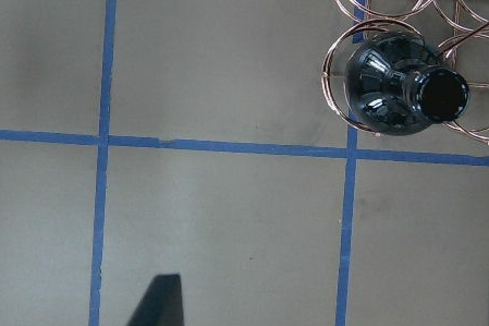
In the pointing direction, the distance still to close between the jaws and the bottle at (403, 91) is 11.1 centimeters.
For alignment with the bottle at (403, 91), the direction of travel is right.
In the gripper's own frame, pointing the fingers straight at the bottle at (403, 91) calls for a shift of 4.5 centimeters to the right and 5.1 centimeters up.
